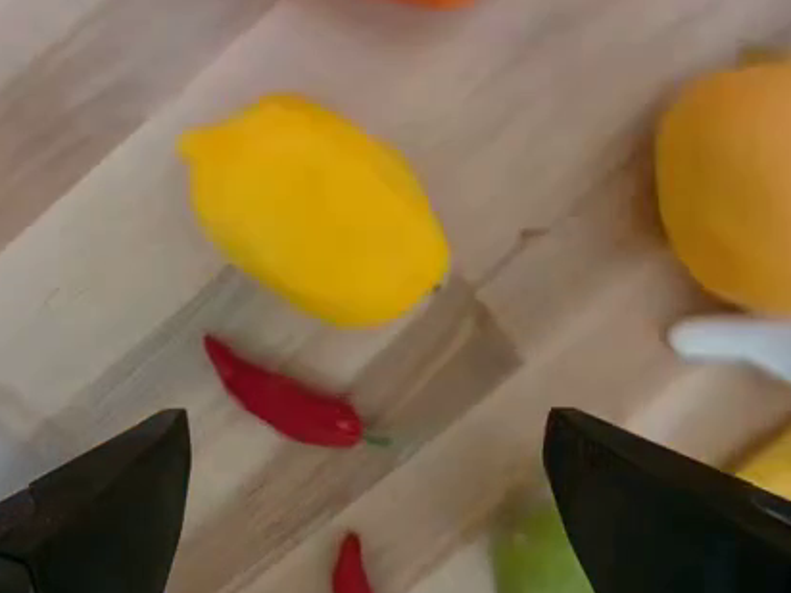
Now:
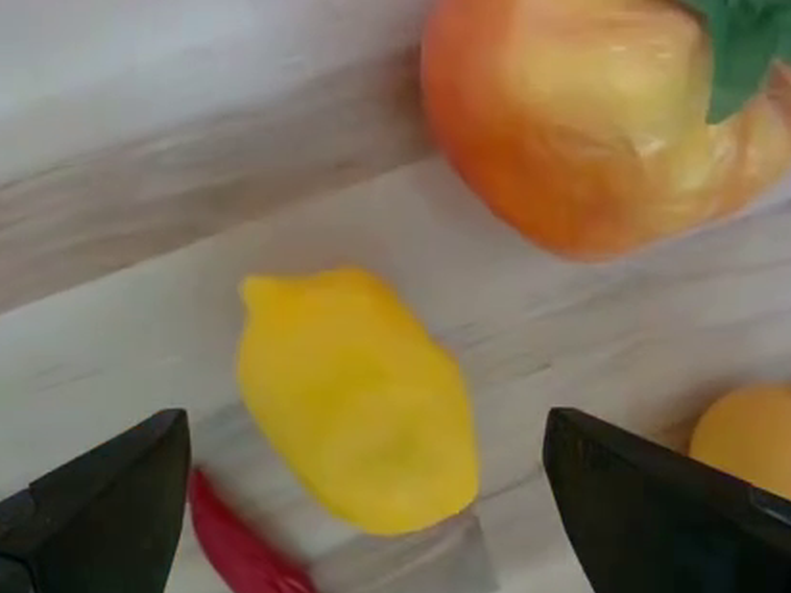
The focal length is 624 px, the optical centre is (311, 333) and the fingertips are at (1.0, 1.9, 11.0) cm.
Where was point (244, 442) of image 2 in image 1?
[245, 298]
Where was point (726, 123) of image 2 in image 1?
out of view
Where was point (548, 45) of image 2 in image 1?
out of view
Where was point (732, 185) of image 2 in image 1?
out of view
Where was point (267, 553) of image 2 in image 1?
[305, 394]
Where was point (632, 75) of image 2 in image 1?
out of view
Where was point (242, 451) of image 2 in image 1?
[247, 309]
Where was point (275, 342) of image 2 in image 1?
[221, 176]
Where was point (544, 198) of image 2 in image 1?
out of view
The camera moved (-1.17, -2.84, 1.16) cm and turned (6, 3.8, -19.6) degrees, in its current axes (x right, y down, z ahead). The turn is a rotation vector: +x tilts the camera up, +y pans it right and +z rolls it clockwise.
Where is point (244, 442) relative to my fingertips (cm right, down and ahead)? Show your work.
Same point in image 1: (245, 298)
Lens distortion: small
With the camera's turn undone = (245, 298) rotated by (-6, -3.8, 19.6) degrees = (208, 335)
Disparity in y = 335 - 442 = -107 px
Pixels from centre = 335 - 333 = 2 px
Depth = (focal length · move down - pixels from centre · move ahead) / disparity = (624 · (-2.84) - 2 · 1.16) / (-107) = (-1772.16 - 2.32) / (-107) = -1774.48 / (-107) = 16.6 cm
Right of the camera = (x - centre x) · depth / focal length = (244 - 311) · 16.6 / 624 = -1.8 cm
Down from the camera = (y - centre y) · depth / focal length = (442 - 333) · 16.6 / 624 = 2.9 cm
From the fingertips = (right, down, depth) - fingertips = (-1.8, 2.9, 16.6) - (1.0, 1.9, 11.0) = (-2.8, 1.0, 5.6) cm
Between the fingers? no
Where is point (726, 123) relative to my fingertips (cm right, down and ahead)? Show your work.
Same point in image 1: out of view, so can't triangulate
Depth ≈ 10.1 cm
Right of the camera = (x - centre x) · depth / focal length = (726 - 311) · 10.1 / 624 = 6.7 cm
Down from the camera = (y - centre y) · depth / focal length = (123 - 333) · 10.1 / 624 = -3.4 cm
From the fingertips = (right, down, depth) - fingertips = (6.7, -3.4, 10.1) - (1.0, 1.9, 11.0) = (5.7, -5.3, -0.9) cm
Between the fingers? no
